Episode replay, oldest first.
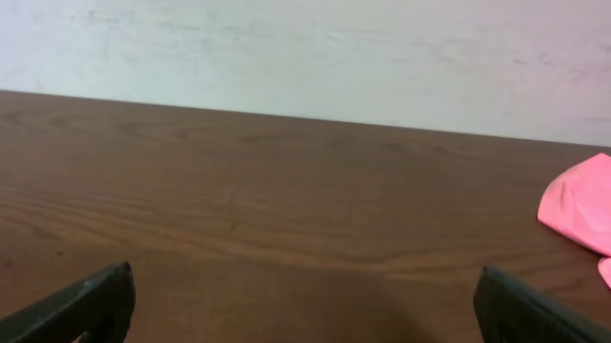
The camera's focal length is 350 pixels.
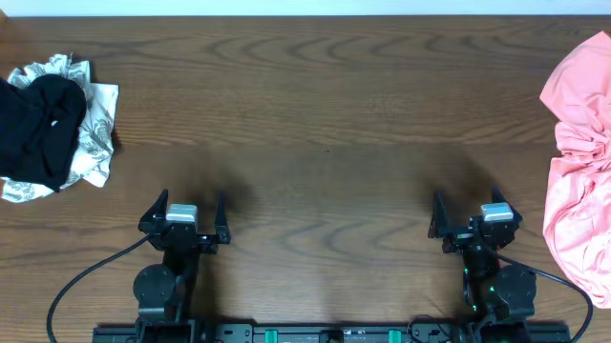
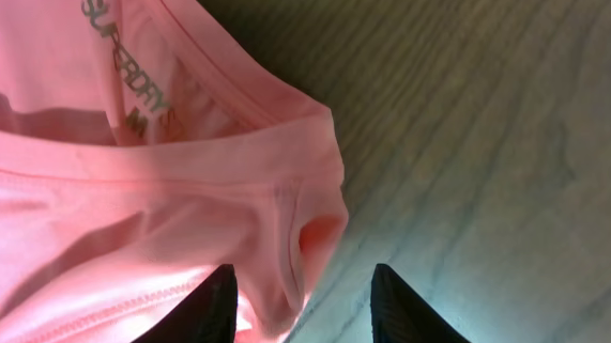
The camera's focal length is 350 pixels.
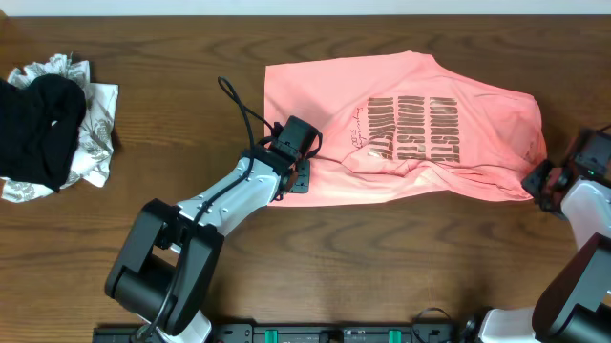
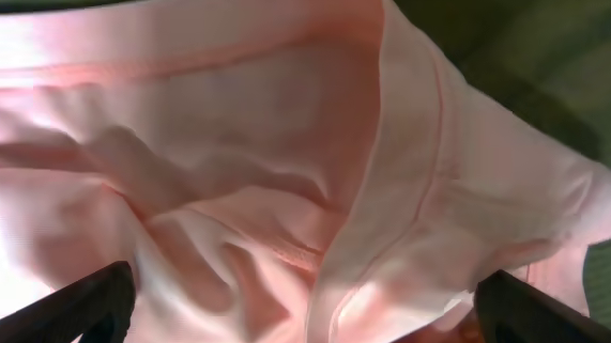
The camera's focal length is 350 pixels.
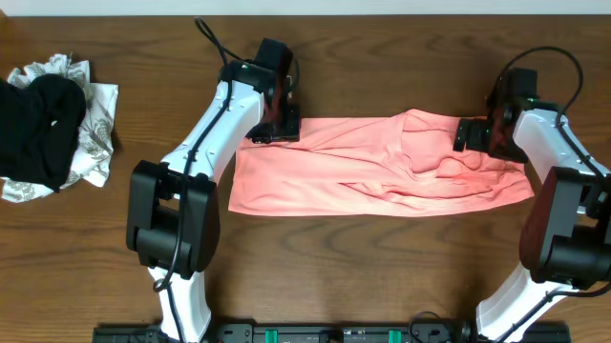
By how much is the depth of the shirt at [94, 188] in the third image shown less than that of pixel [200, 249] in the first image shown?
20.4 cm
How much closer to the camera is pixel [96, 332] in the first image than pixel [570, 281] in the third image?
5.5 cm
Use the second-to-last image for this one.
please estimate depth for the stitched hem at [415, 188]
9.0 cm
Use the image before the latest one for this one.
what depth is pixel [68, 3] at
10.1 cm
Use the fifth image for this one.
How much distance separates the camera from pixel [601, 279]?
13.0 cm
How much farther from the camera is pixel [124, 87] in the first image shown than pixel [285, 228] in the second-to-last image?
50.3 cm
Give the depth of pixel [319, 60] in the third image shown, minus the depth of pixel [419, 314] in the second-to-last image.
4.1 cm
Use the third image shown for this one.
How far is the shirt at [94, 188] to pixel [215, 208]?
4.6 cm
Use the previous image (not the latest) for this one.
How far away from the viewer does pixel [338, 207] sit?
11.5 cm
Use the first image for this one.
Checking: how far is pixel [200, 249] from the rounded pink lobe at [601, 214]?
45.4 cm
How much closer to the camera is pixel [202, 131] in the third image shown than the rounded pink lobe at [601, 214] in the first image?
28.1 cm
